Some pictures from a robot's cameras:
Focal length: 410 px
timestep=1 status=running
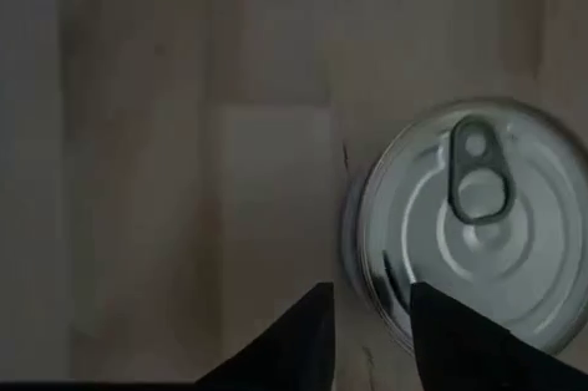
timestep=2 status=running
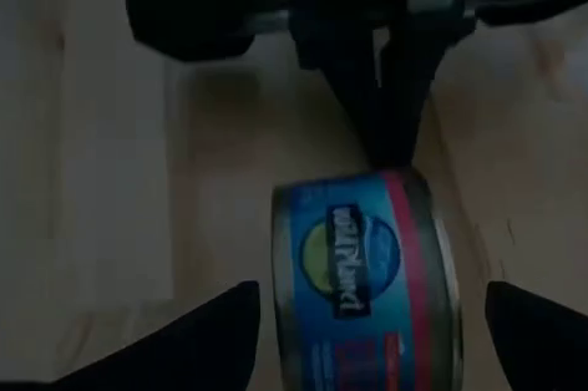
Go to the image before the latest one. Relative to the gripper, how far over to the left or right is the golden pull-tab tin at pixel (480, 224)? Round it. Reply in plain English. The horizontal offset in the image from the tool tip to the golden pull-tab tin at pixel (480, 224) is 3 cm right.
